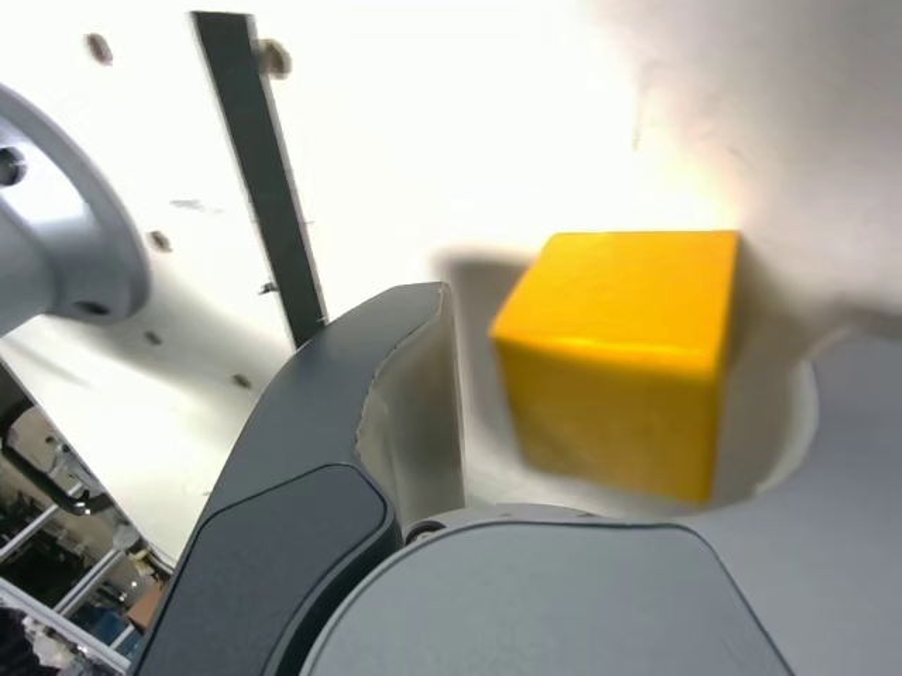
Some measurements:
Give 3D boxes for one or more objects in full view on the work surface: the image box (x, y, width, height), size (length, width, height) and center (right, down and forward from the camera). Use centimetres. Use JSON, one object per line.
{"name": "yellow cube", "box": [490, 231, 249, 270], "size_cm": [4.0, 3.5, 4.3], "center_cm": [3.6, 0.2, 11.7]}

